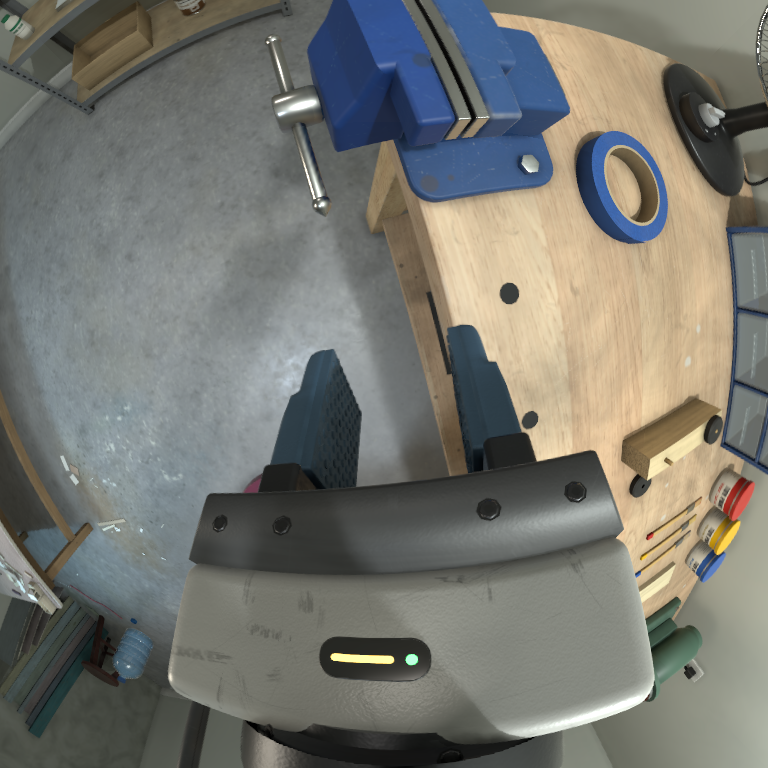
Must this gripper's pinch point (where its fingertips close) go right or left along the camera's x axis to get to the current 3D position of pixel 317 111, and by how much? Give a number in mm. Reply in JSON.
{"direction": "left", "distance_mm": 48}

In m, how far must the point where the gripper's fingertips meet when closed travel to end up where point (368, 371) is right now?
1.045

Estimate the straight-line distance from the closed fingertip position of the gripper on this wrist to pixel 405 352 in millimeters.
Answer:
1043

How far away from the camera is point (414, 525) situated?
6.0 centimetres

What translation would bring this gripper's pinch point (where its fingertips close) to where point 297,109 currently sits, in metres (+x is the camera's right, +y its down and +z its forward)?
(-0.060, -0.167, 0.022)

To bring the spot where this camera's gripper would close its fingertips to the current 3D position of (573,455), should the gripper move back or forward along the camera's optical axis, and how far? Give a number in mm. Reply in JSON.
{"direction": "back", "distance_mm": 70}

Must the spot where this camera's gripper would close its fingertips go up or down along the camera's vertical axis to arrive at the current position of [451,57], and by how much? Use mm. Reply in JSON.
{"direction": "up", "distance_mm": 145}

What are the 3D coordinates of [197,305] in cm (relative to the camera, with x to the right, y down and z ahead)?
(-66.6, -28.0, 104.3)

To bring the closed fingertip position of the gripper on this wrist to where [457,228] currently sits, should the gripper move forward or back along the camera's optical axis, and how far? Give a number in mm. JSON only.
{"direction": "forward", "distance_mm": 108}

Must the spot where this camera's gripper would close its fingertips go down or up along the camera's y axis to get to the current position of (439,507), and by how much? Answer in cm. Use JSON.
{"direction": "down", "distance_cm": 2.7}

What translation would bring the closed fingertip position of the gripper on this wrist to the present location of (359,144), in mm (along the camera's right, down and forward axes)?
(-22, -154, 49)

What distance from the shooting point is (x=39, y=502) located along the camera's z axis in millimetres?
1198

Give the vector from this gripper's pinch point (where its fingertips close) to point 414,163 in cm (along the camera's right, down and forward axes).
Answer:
(1.6, -16.0, 7.8)

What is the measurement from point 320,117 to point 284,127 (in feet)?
0.078

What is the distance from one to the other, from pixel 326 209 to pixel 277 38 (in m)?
0.153

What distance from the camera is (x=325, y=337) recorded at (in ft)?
3.691

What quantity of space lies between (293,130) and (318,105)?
0.023 m

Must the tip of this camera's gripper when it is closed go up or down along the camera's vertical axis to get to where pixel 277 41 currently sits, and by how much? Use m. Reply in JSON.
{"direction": "up", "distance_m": 0.240}

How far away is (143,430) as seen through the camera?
3.771 feet

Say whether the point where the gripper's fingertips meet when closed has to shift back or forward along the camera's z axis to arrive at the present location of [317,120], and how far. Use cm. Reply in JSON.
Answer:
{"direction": "forward", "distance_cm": 3.5}
